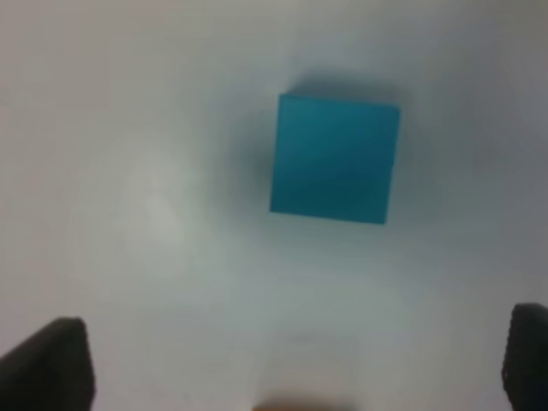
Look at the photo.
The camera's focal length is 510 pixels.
> Tell me the distance from the viewpoint to the surface at (318, 131). (in m) No need to be exact.
About 0.17 m from the camera.
> Check whether the surface at (342, 191) lies at a greater depth than the surface at (496, 235). Reply YES or NO.
NO
> What depth would a depth sensor at the camera report for the surface at (74, 384) in m? No need to be exact.
0.11 m from the camera.
> What is the depth value of the surface at (92, 273) in m? No need to be exact.
About 0.23 m.
> Give me the direct distance from the surface at (342, 191) to the surface at (92, 273). (in m) No need to be exact.
Close to 0.12 m.
> The surface at (155, 315) is how far from the camera in m? No need to be exact.
Around 0.23 m.
